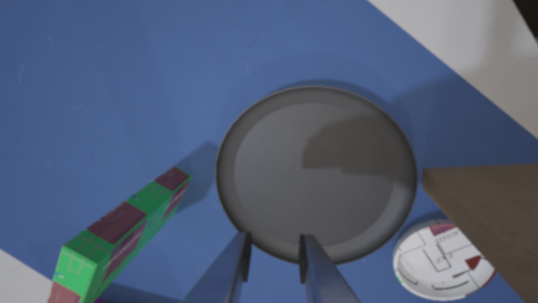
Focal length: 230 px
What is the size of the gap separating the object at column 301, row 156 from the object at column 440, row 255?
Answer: 7 mm
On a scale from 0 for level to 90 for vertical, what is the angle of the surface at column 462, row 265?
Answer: 0 deg
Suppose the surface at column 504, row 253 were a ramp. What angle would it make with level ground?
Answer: 90 deg
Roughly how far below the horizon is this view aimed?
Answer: 67 deg
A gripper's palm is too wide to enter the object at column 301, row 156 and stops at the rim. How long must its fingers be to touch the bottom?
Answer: 9 mm
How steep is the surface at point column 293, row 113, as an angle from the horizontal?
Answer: 0 deg
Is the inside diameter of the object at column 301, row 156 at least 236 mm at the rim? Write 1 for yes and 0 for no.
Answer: 0
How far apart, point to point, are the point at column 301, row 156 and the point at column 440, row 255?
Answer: 138 mm
